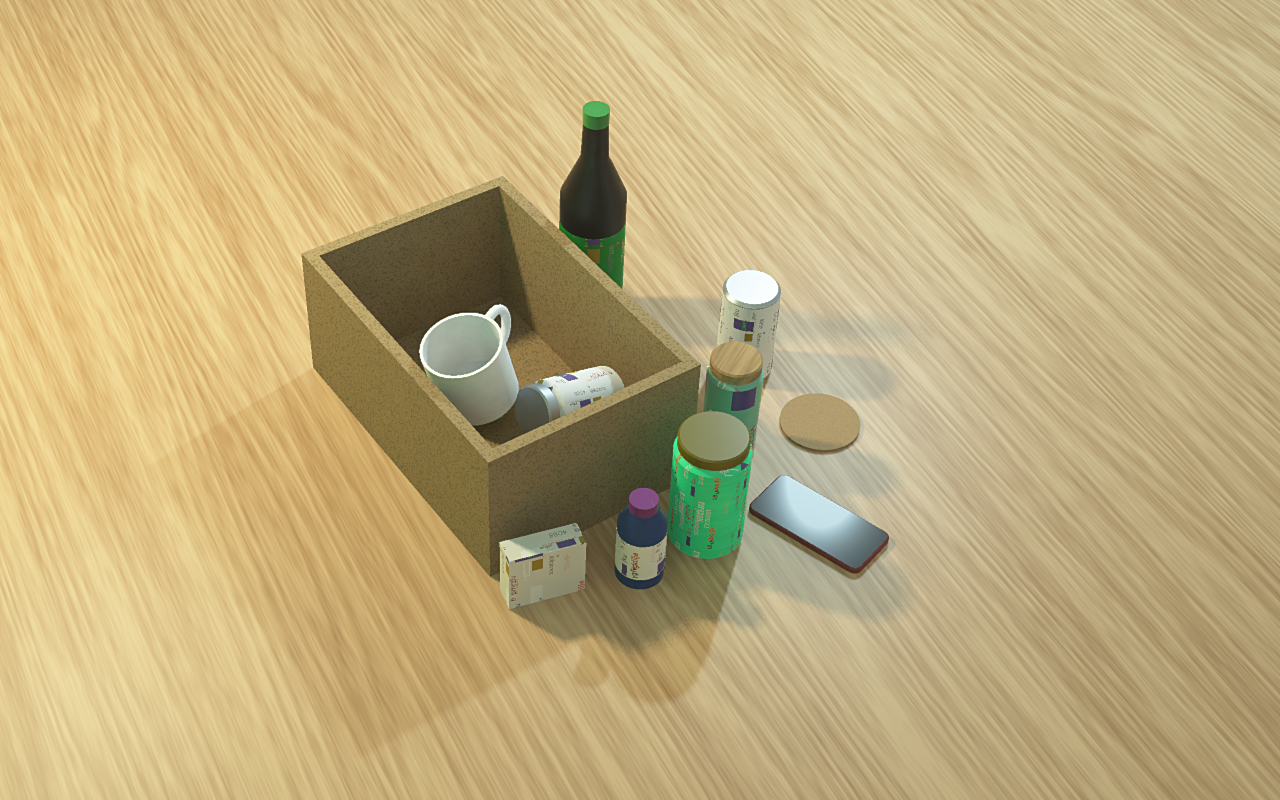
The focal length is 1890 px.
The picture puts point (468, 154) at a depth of 8 feet.
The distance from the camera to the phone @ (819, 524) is 7 feet.
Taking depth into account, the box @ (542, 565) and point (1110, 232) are 3 feet apart.
